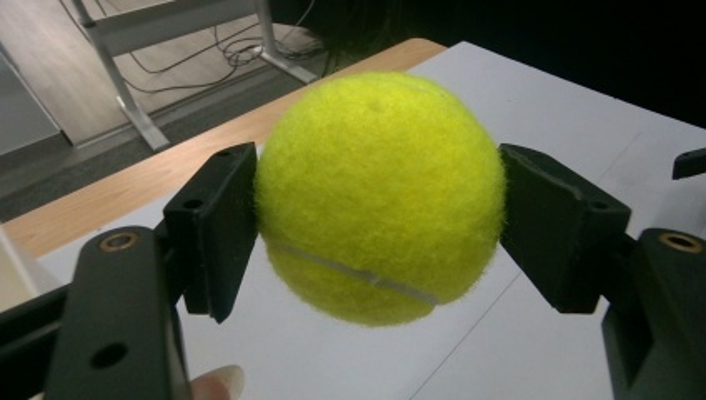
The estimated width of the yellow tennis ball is 7 centimeters.
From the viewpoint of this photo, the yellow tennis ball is 9 centimeters away.
